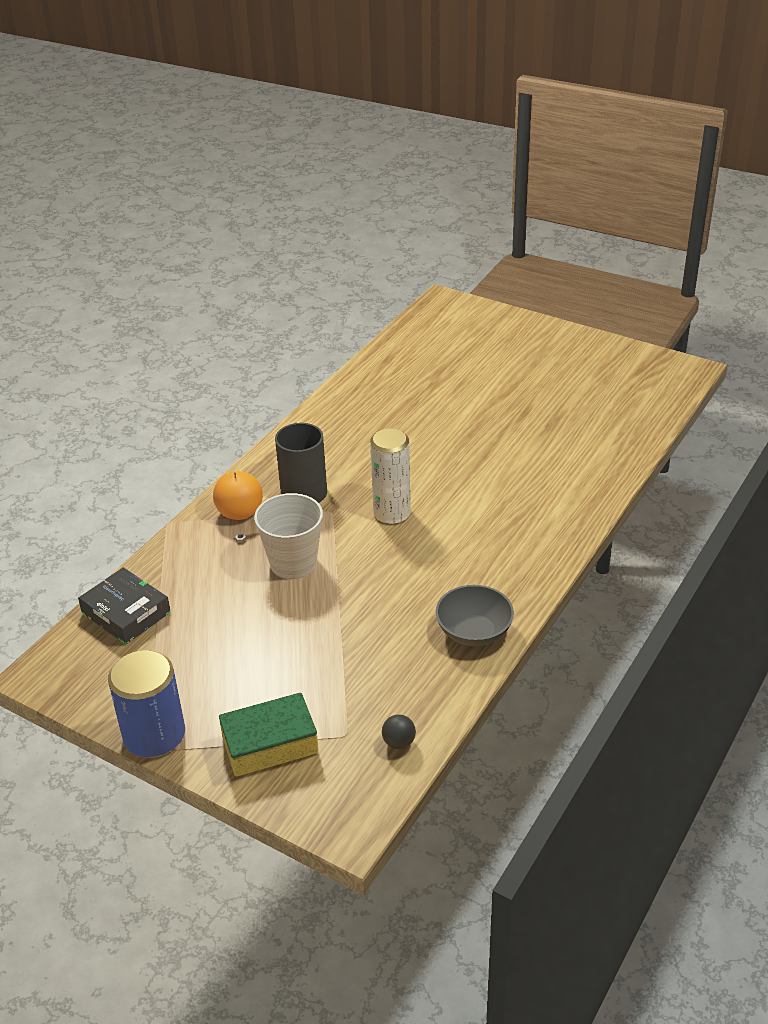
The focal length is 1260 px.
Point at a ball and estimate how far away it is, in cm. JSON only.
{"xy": [398, 731], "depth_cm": 143.8}
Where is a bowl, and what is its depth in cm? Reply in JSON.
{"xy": [474, 614], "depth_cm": 162.3}
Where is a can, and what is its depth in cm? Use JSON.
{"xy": [390, 476], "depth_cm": 171.1}
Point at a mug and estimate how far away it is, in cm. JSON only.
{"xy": [301, 460], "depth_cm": 175.1}
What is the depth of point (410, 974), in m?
1.945
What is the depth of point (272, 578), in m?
1.691
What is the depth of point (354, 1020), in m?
1.891
